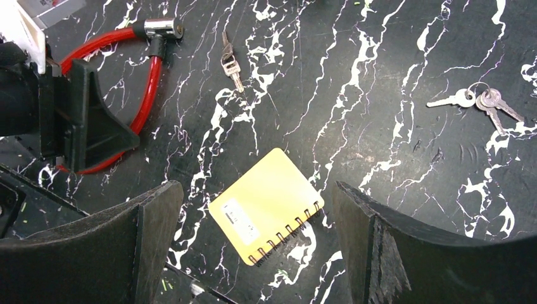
What's the actual width across the yellow notebook?
A) 71 mm B) 104 mm
Answer:
B
In the actual world, the yellow notebook at <271, 201> is how far from the small silvery key at <232, 69>?
A) 162 mm B) 350 mm C) 1643 mm D) 759 mm
Answer:
A
